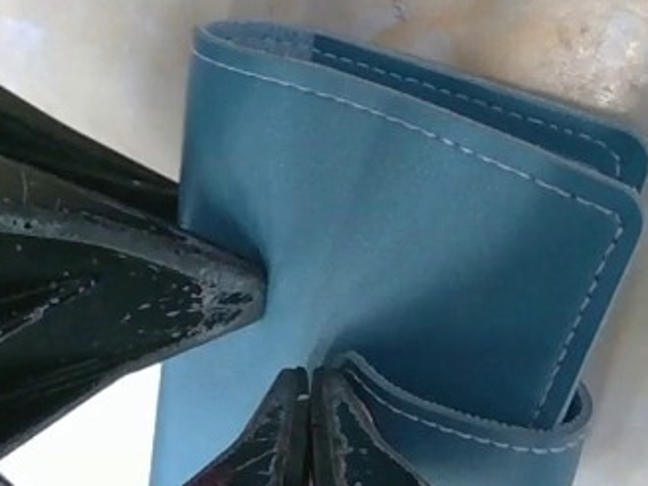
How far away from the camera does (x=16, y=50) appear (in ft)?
0.611

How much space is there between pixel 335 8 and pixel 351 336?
5.4 cm

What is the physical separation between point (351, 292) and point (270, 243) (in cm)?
1.6

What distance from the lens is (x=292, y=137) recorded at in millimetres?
135

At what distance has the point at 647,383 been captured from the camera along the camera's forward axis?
13.6cm

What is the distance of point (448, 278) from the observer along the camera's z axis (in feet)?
0.421

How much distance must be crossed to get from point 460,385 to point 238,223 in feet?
0.149

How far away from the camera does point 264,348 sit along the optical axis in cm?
15.4

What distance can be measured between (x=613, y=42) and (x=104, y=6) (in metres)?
0.098

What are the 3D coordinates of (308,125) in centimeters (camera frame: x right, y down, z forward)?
(-0.2, -1.8, 13.3)

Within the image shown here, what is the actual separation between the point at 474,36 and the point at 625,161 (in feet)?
0.099

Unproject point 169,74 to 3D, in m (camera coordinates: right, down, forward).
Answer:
(-0.030, -0.032, 0.167)

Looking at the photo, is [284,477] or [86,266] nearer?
[284,477]

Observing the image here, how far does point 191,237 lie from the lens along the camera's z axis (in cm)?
13.8

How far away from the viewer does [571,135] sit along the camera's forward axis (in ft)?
0.410

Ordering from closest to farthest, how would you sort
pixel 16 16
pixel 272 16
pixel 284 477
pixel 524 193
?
1. pixel 284 477
2. pixel 524 193
3. pixel 272 16
4. pixel 16 16

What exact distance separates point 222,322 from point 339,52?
1.94 inches

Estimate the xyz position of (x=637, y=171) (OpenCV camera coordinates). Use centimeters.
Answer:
(4.5, -1.0, 12.1)

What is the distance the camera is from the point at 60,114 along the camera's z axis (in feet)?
0.609

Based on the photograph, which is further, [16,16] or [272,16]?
[16,16]

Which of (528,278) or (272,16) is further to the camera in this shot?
(272,16)

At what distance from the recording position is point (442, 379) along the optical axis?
0.133 metres

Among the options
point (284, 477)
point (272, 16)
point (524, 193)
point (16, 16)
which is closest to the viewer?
point (284, 477)
